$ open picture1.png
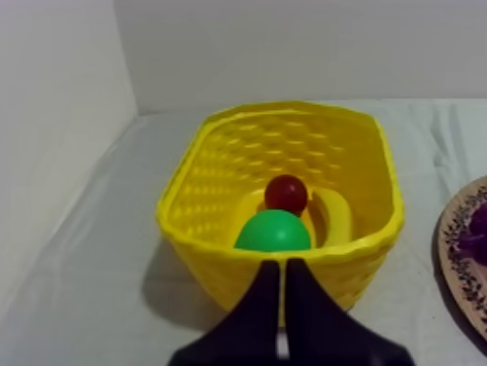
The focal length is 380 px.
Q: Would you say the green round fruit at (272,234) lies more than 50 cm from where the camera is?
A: No
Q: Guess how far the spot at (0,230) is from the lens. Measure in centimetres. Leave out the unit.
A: 37.5
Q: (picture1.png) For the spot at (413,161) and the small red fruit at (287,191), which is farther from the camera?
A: spot at (413,161)
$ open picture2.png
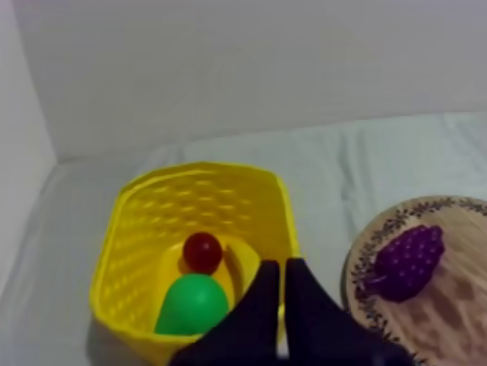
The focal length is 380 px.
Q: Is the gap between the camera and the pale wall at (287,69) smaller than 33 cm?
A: No
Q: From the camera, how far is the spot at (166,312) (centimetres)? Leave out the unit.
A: 33.1
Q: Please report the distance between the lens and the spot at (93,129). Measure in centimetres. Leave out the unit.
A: 68.8
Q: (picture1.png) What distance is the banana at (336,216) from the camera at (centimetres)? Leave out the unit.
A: 38.1
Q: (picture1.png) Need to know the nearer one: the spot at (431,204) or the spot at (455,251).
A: spot at (455,251)
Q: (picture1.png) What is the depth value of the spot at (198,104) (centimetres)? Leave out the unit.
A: 71.3
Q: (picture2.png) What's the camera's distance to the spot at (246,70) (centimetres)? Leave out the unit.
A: 63.9
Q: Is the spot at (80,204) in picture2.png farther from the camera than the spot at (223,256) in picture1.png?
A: Yes
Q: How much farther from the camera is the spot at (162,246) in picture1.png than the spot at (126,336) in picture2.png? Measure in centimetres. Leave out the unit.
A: 16.7
